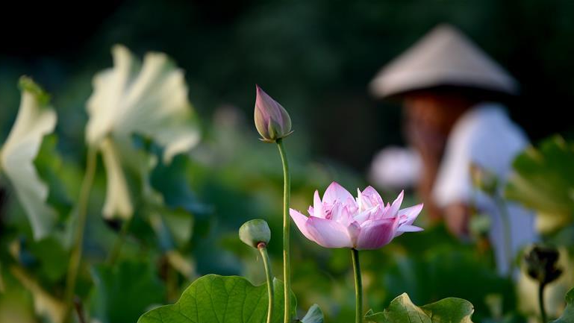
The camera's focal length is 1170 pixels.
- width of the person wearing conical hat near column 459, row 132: 0.46 metres.
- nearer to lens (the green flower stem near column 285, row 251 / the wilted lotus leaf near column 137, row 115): The green flower stem.
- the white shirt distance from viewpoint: 3.30 metres.
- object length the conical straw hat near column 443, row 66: 0.49 metres.
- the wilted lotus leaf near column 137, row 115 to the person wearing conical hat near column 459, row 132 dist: 1.91 metres.
